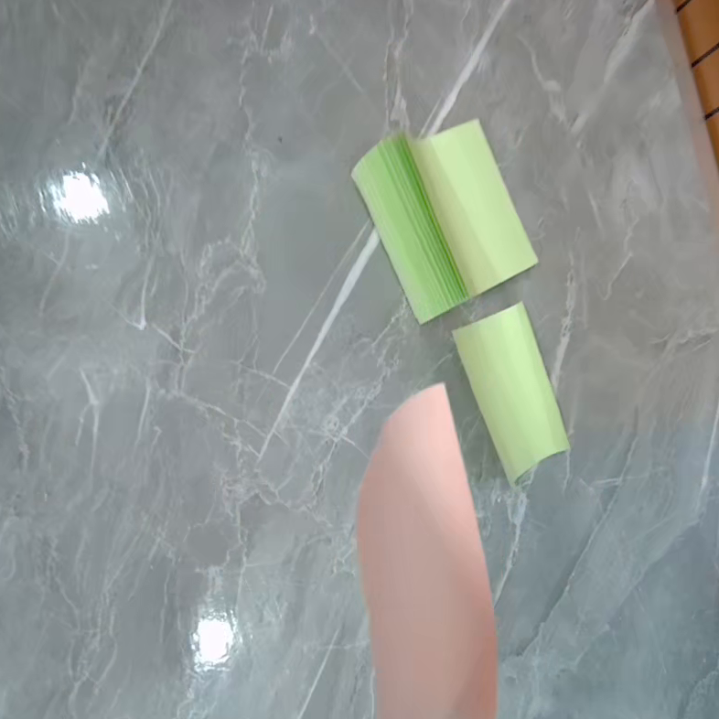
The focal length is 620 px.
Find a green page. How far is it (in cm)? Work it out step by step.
Location: (496, 345)
Edge pixels: (487, 318), (539, 460)
Span in pixels = √((539 - 487)² + (460 - 318)²) = 151 px
Actual span ≈ 7.3 cm
Distance = focal length · actual span / span in pixels = 620 · 7.3 / 151 = 30.0 cm
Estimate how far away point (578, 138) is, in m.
0.359
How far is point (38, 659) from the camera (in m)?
0.228
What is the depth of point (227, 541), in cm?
25.9
